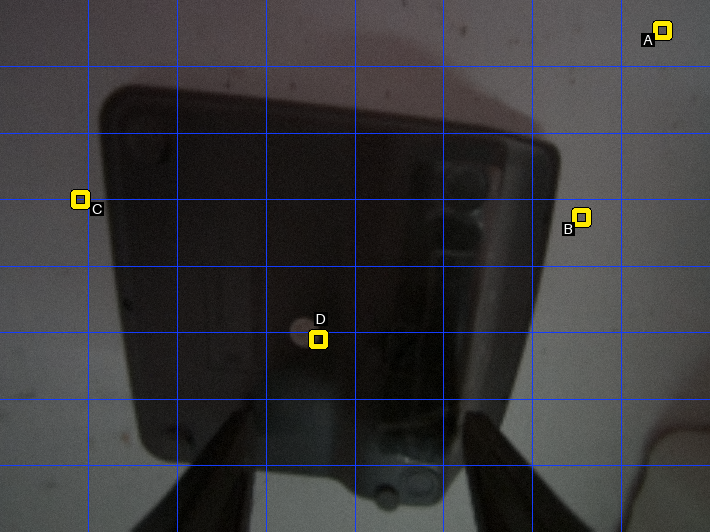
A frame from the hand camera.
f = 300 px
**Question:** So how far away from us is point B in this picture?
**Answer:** That's 11.1 centimetres.

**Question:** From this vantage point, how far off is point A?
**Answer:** Estimated at 9.5 centimetres.

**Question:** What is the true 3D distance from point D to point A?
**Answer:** Around 15.2 centimetres, point to point.

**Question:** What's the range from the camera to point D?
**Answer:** Point D sits about 8.5 centimetres away.

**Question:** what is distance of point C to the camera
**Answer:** 9.8 centimetres.

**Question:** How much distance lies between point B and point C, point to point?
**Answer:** approx 17.5 centimetres

